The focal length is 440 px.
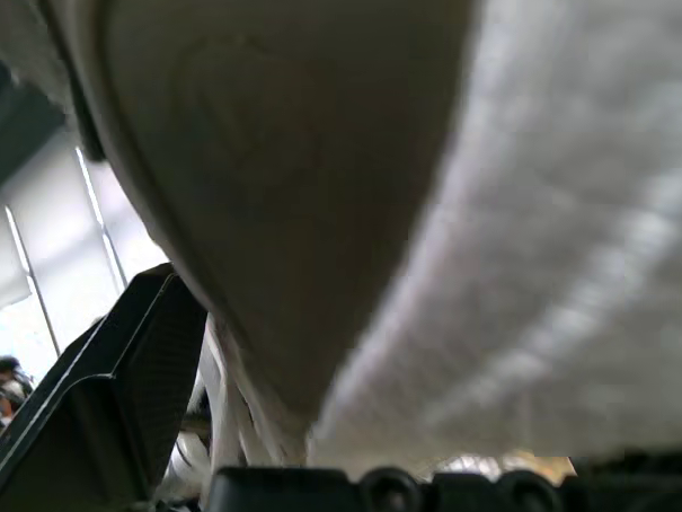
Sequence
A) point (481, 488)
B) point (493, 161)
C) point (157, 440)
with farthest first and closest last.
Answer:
point (493, 161) → point (157, 440) → point (481, 488)

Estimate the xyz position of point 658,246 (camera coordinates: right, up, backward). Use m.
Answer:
(0.064, 0.002, -0.088)

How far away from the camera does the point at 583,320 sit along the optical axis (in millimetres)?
77

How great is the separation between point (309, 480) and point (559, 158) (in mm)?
81

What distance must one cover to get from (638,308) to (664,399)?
0.017 meters

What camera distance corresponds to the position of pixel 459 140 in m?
0.105

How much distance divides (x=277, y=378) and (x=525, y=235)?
2.13 inches

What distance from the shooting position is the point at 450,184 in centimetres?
10.1

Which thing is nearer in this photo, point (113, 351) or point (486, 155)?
point (113, 351)

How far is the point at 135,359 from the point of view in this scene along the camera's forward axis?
64 millimetres

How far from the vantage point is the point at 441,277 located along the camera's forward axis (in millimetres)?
85

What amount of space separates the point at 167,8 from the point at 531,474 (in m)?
0.087

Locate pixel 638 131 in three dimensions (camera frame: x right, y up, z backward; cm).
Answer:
(5.4, 2.3, -7.9)

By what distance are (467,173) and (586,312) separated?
0.128 feet

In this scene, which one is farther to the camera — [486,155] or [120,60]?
[486,155]

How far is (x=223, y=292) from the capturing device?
76 millimetres

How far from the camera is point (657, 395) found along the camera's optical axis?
0.080 metres

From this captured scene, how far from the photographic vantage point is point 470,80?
4.15 inches

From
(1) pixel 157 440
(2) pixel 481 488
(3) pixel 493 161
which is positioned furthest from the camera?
(3) pixel 493 161

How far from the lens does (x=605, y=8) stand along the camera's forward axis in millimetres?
72

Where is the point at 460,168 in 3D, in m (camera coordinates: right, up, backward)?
(0.028, 0.020, -0.102)

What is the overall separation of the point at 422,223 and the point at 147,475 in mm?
72

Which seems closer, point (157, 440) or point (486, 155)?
point (157, 440)
